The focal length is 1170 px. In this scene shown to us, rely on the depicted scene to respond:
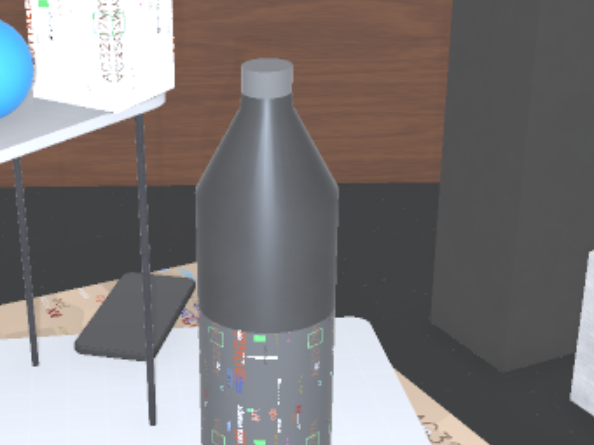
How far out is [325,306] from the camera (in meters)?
0.732

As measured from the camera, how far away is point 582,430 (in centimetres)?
226.8

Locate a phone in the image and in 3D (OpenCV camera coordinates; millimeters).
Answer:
[124, 316], at (-155, 85, 1043)

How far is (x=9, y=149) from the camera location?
0.690 metres

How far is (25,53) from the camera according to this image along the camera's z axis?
2.355ft

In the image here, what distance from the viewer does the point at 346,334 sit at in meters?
1.039

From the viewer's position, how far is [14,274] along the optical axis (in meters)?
2.837

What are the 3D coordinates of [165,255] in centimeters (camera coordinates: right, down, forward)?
(-33.5, 8.4, 295.4)

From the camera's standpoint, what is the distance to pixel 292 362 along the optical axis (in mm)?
728

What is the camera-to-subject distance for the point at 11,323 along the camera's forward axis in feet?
3.428
